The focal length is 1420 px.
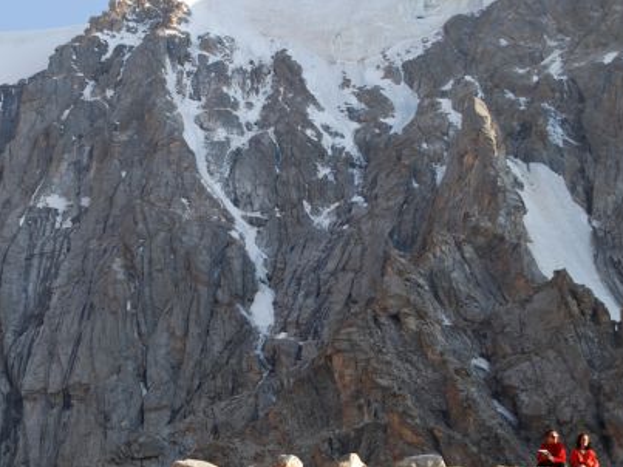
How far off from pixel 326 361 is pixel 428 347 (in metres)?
5.51

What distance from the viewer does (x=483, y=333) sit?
76.5 metres

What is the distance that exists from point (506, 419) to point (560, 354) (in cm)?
493

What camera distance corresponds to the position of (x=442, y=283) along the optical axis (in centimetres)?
7886

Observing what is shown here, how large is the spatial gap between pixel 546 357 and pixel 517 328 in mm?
2640

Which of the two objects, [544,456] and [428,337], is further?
[428,337]

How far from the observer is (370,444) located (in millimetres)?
70084

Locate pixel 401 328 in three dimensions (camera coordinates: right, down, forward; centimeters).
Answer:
(476, 505, 7563)

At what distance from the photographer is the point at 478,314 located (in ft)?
255

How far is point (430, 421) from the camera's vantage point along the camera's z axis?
70756 millimetres

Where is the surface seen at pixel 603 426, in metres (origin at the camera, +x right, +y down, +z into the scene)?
(14.32, 9.44, 69.94)

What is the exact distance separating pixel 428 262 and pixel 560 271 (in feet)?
23.9

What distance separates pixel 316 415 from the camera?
7392 cm

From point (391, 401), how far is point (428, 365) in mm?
3620

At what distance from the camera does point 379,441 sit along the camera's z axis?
70.1 metres

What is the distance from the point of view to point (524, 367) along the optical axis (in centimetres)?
7353

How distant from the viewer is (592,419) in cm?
7031

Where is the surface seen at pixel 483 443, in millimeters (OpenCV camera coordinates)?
(8389, 10247, 69665)

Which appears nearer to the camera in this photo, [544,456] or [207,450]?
[544,456]

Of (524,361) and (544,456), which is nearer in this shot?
(544,456)

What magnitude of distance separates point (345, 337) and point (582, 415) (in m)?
13.1
